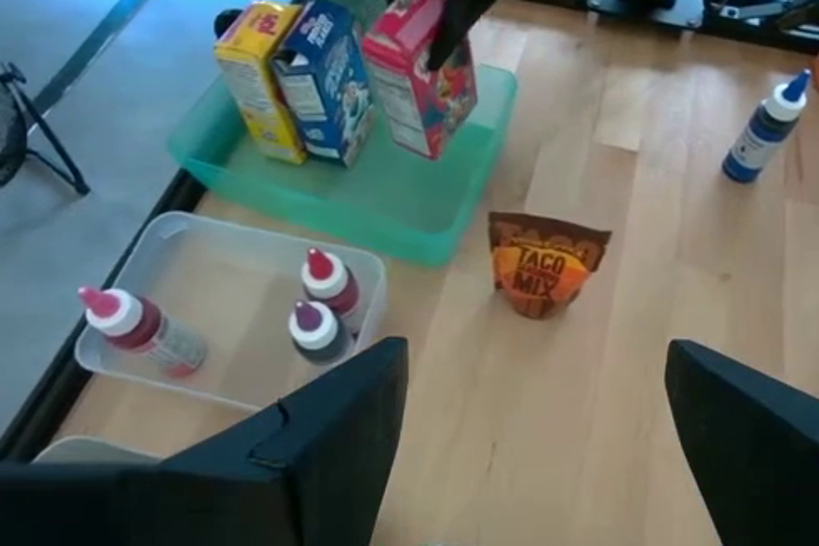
Say whether the arm needs to shift left or right to align with the Taco Mix packet at (542, 269).

Right

Say whether the arm needs to shift left or right to align with the yellow box at (254, 59).

Left

Determine the axial distance between the fingertips and the Taco Mix packet at (542, 269).

26.6 cm

how far up or down should you move the gripper, in its own frame, to line up on the yellow box at (254, 59)?

6.5 cm up

How far is the yellow box at (254, 59) in front of your fingers, counting only the gripper's forward direction?

33.6 cm

